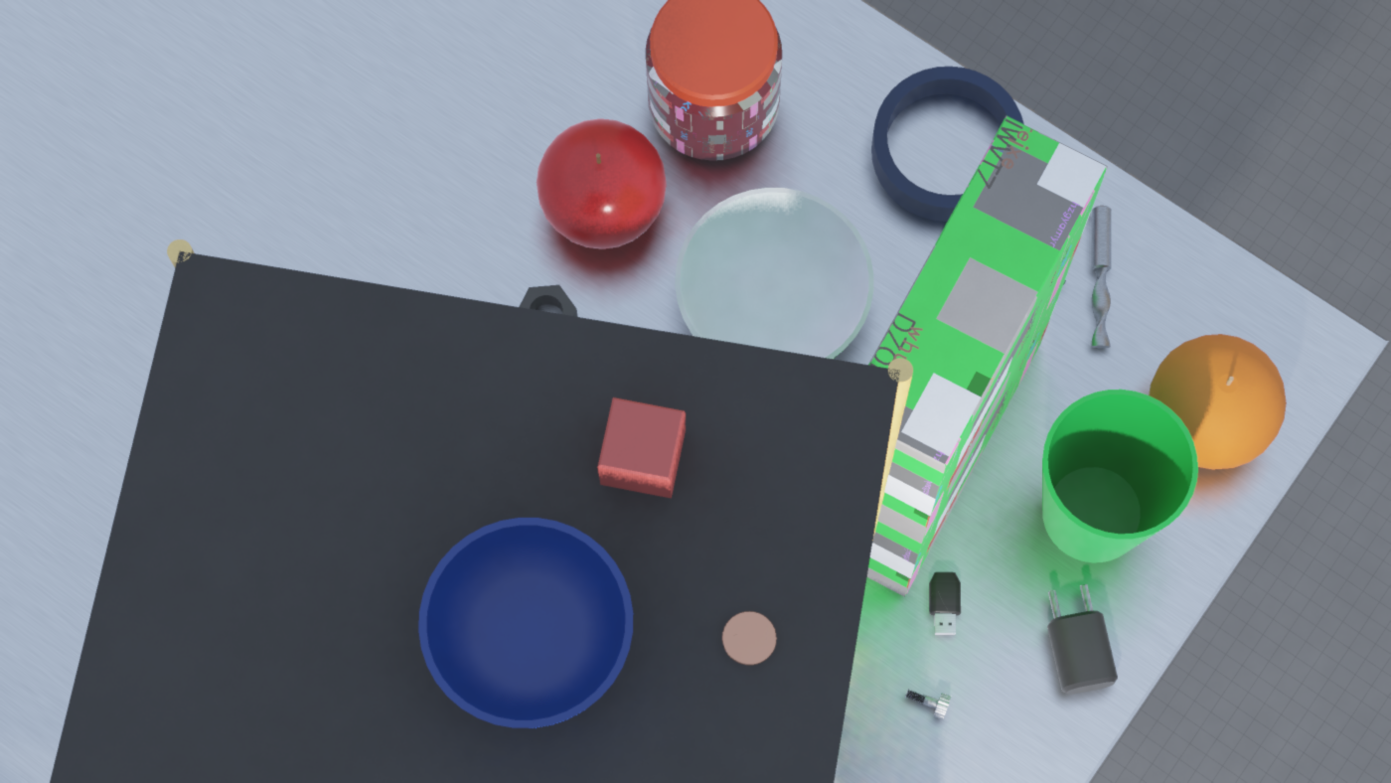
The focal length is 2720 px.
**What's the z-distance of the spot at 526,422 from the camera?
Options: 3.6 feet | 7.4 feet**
3.6 feet

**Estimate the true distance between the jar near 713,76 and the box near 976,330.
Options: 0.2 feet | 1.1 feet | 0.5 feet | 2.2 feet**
1.1 feet

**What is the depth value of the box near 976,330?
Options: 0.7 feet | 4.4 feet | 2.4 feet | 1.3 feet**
4.4 feet

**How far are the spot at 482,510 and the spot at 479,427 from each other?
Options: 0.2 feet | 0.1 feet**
0.1 feet

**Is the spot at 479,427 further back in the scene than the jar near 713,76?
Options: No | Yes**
No

